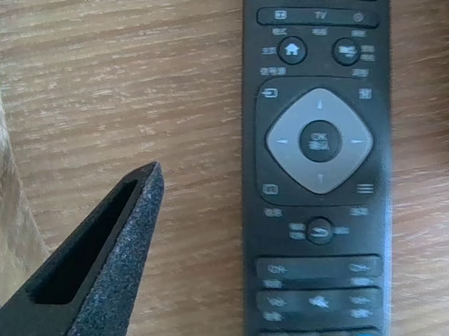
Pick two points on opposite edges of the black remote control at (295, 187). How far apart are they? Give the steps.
True size: about 5.0 cm
Endpoints: (243, 188), (389, 187)
Size in the image = sqrt((389 - 243)^2 + (188 - 187)^2) = 146 px
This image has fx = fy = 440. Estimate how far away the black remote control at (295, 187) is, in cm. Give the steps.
Depth = focal length * true size / size in the image = 440 * 5.0 / 146 = 15.1 cm
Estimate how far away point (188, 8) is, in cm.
17.3
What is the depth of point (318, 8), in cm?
14.6
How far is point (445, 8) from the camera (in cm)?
16.9
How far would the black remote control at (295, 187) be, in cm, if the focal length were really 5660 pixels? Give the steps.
Depth = focal length * true size / size in the image = 5660 * 5.0 / 146 = 193.8 cm
